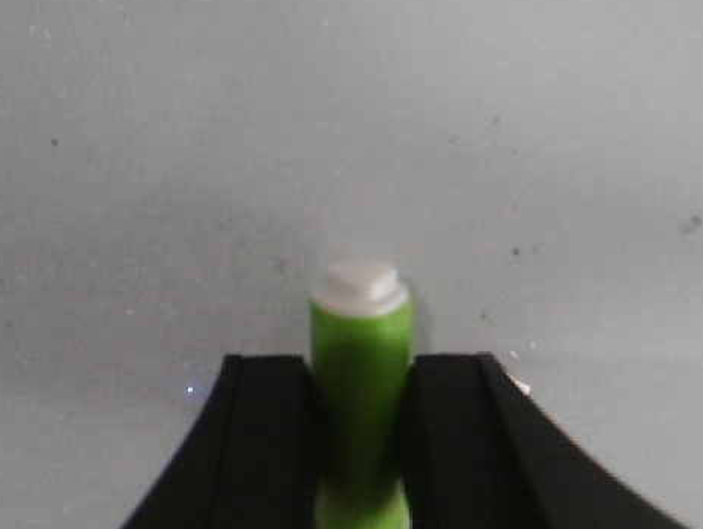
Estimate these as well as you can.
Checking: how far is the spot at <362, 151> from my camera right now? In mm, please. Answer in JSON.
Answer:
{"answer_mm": 119}
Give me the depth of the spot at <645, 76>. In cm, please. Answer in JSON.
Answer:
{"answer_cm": 11.7}
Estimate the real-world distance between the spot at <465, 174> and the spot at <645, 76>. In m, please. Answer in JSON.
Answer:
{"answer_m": 0.032}
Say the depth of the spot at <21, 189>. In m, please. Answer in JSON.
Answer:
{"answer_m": 0.118}
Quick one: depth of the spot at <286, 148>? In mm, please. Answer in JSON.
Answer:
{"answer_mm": 118}
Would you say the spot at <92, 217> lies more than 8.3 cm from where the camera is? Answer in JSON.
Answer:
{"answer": true}
